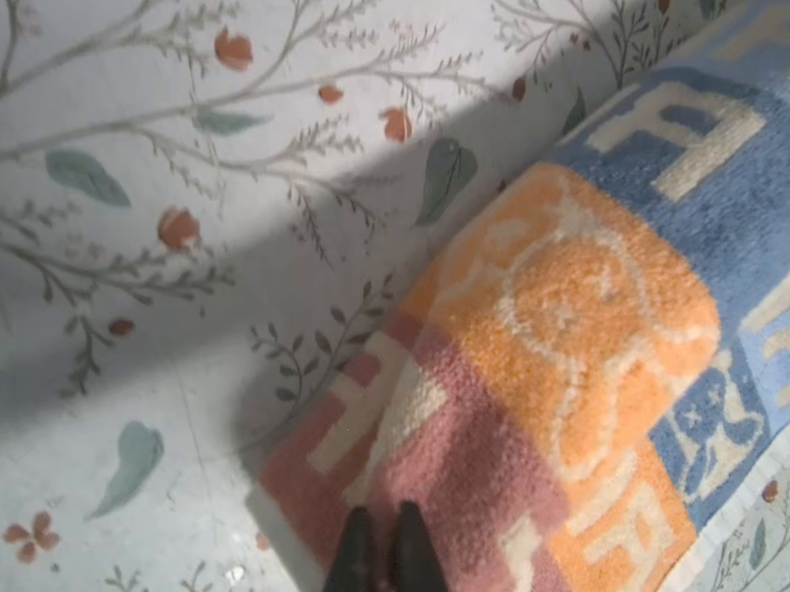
[request] Where's the towel located at column 603, row 368 relative to you, gripper frame, all three ways? Answer in inches.
[reply] right 2.1 in, up 0.5 in and forward 1.2 in
